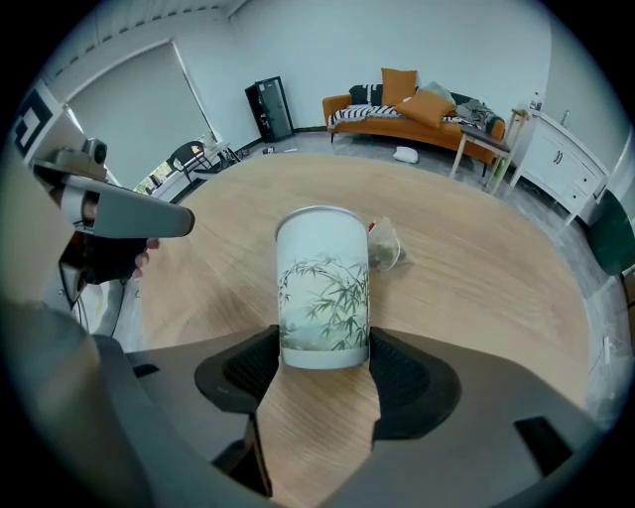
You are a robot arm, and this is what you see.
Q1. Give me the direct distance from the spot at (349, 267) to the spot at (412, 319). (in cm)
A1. 7.6 cm

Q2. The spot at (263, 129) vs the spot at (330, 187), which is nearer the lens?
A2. the spot at (330, 187)

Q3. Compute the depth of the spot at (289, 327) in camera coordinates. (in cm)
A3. 7.5 cm

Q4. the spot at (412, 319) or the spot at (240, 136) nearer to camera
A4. the spot at (412, 319)

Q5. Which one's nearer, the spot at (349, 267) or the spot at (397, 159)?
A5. the spot at (349, 267)

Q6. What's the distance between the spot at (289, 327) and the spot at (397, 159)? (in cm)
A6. 149.8 cm

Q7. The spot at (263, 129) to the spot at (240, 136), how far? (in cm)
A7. 43.6 cm

